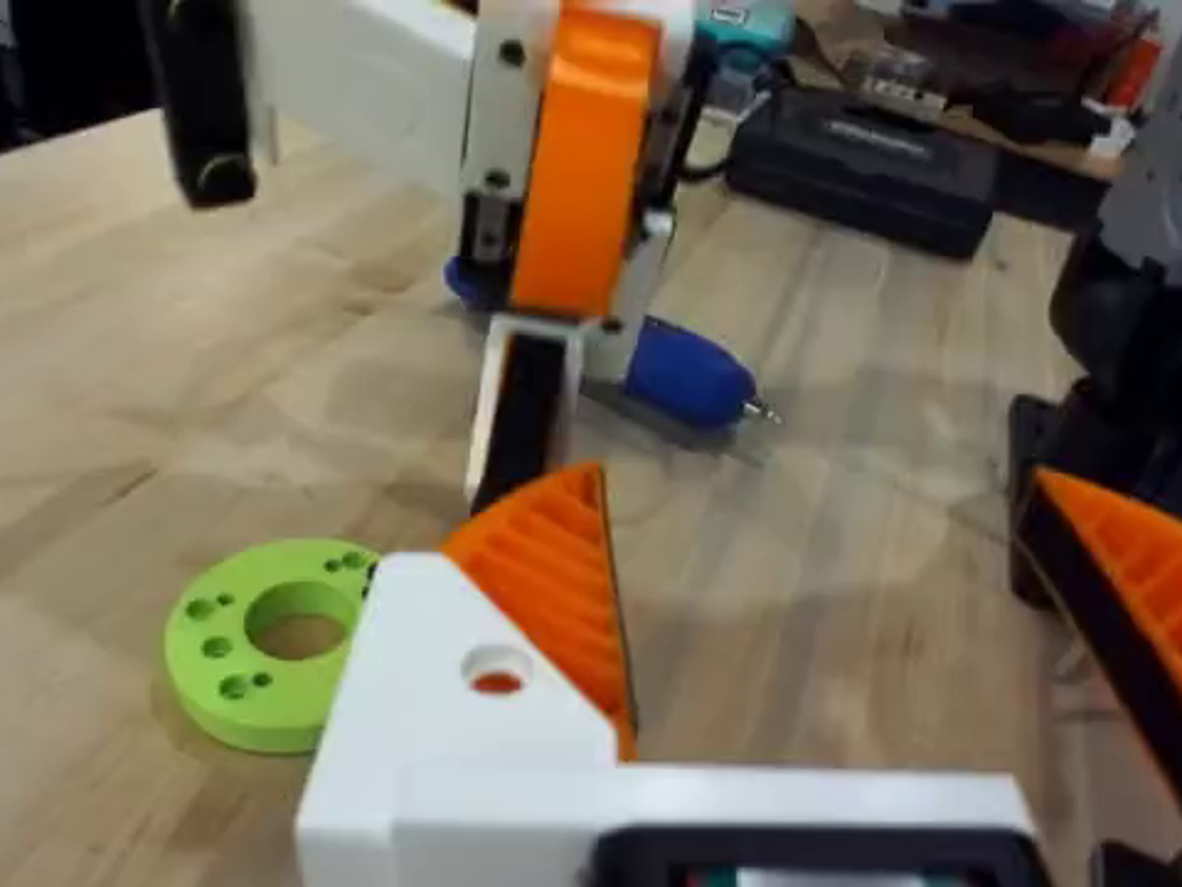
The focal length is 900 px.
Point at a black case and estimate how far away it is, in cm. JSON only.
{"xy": [865, 158], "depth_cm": 71.2}
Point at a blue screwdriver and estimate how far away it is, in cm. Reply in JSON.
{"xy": [680, 370], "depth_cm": 45.5}
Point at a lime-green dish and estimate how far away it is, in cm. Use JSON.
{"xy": [274, 641], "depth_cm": 33.2}
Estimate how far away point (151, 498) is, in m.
0.38
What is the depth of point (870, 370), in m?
0.57
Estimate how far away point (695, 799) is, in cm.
10.5
